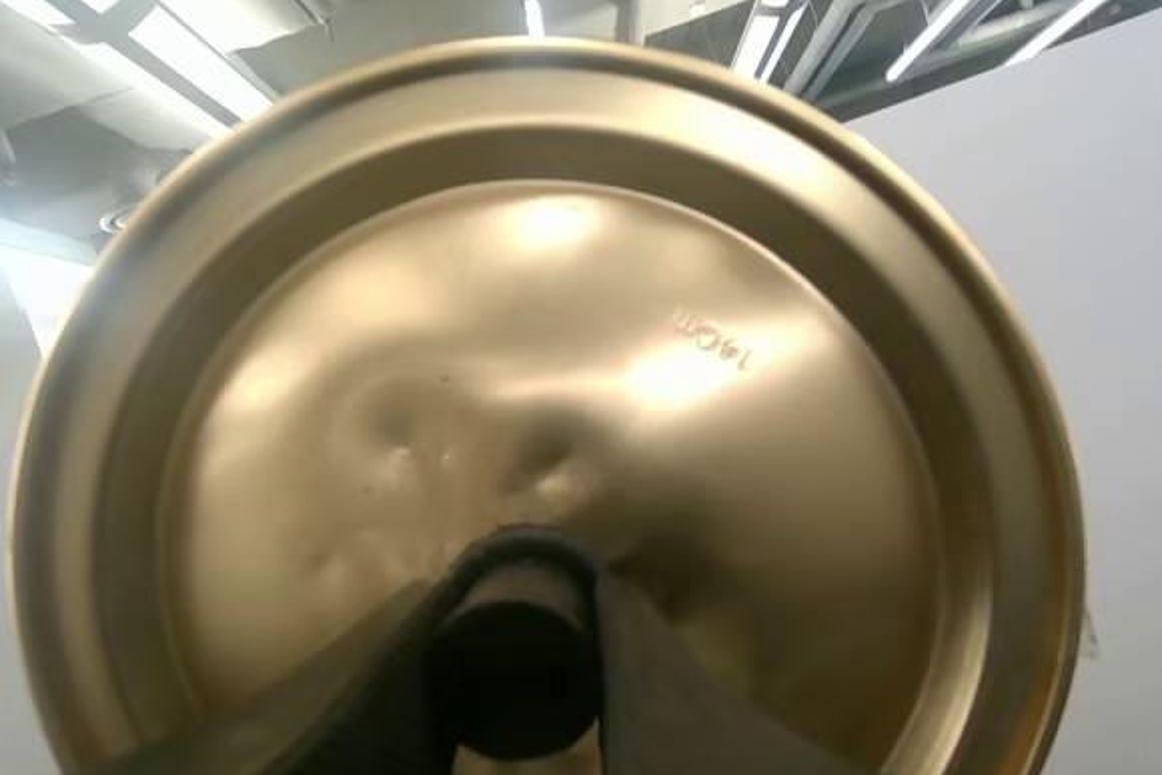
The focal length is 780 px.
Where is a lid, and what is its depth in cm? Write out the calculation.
Position in the image: (598, 291)
Edges: (42, 377), (1073, 479)
Size in the image = sqrt((1073 - 42)^2 + (479 - 377)^2) = 1036 px
True size: about 16.7 cm
Depth = focal length * true size / size in the image = 780 * 16.7 / 1036 = 12.6 cm
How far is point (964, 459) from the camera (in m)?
0.128
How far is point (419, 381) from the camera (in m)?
0.132
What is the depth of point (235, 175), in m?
0.123
